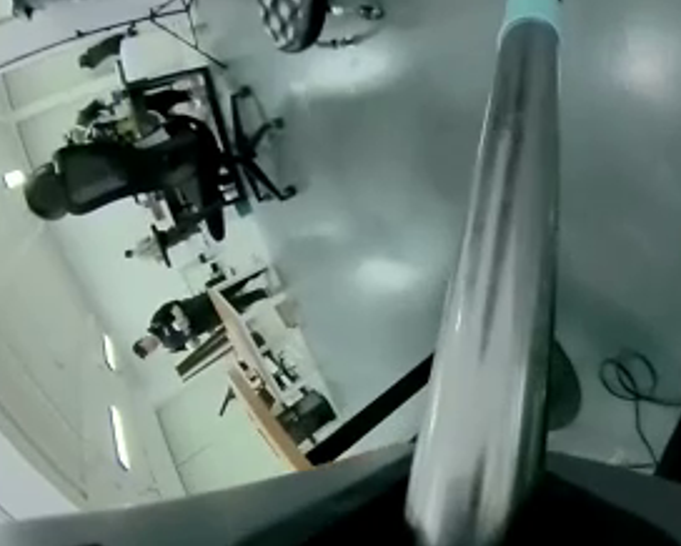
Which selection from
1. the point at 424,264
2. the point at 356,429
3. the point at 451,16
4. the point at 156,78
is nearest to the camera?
the point at 451,16

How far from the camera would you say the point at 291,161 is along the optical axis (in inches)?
75.43

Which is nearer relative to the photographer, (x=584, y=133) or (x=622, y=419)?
(x=584, y=133)

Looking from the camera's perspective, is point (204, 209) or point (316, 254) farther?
point (316, 254)

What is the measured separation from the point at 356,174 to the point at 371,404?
2.777ft

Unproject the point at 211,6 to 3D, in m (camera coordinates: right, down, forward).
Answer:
(-0.832, -1.487, 1.968)

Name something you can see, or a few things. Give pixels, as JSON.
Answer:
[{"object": "metal handle", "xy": [491, 236]}]

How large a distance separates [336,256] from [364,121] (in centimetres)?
87.1

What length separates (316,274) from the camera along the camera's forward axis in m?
2.41

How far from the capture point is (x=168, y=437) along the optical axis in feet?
22.46

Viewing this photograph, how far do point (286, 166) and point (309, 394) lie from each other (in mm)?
4589

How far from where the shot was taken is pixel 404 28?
35.94 inches

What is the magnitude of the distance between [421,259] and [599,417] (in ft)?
2.70

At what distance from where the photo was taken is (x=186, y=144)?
1.72 m

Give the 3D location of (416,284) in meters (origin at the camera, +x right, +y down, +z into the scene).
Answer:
(0.296, 0.046, 1.476)

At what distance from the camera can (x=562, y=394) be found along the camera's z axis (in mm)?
1032

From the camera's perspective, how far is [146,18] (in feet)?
5.92

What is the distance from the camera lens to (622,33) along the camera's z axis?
46.9 centimetres
